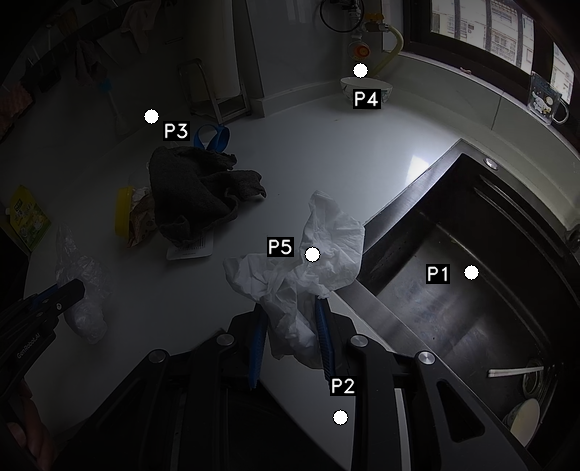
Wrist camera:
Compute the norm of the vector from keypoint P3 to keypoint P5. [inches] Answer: 24.7 inches
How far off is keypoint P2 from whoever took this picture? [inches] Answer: 4.9 inches
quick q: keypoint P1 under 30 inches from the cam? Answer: Yes
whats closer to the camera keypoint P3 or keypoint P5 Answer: Keypoint P5
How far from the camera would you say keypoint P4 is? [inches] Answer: 16.0 inches
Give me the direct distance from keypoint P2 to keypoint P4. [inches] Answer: 25.4 inches
